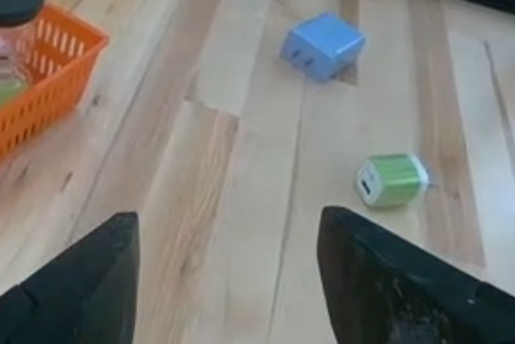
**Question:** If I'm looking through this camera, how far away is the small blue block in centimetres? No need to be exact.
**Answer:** 47 centimeters.

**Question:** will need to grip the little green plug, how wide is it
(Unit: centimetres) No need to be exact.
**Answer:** 5 centimeters.

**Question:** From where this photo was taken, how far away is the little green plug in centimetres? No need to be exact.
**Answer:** 38 centimeters.

